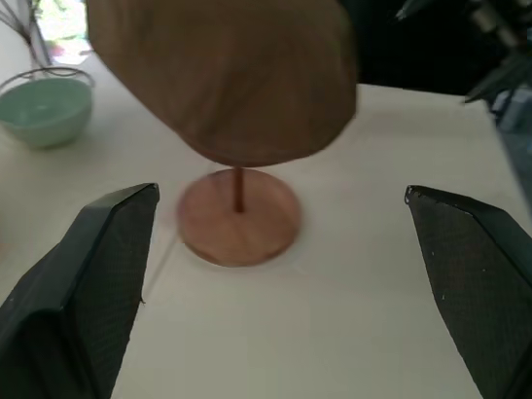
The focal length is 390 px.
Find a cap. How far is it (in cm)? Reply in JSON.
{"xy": [223, 39], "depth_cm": 25.0}
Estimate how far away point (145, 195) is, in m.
0.09
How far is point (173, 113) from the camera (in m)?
0.27
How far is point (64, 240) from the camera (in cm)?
6.8
